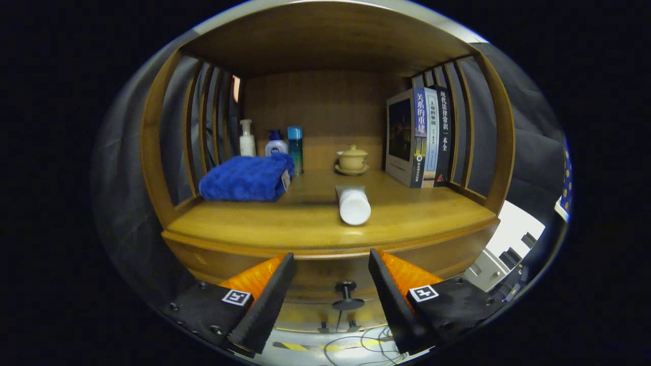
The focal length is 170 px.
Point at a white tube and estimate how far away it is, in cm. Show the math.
Position in the image: (354, 204)
Opposite edges: (338, 207), (368, 202)
Size in the image = √((368 - 338)² + (207 - 202)²) = 30 px
Actual size ≈ 3.5 cm
Depth = focal length · actual size / size in the image = 170 · 3.5 / 30 = 19.8 cm
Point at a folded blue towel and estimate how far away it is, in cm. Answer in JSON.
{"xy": [246, 178], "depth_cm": 26.0}
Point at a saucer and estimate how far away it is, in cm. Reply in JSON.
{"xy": [352, 172], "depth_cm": 41.1}
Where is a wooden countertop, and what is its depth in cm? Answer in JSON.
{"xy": [305, 223], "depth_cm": 20.5}
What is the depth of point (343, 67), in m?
0.363
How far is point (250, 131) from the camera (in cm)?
41.8
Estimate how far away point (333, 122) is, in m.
0.453
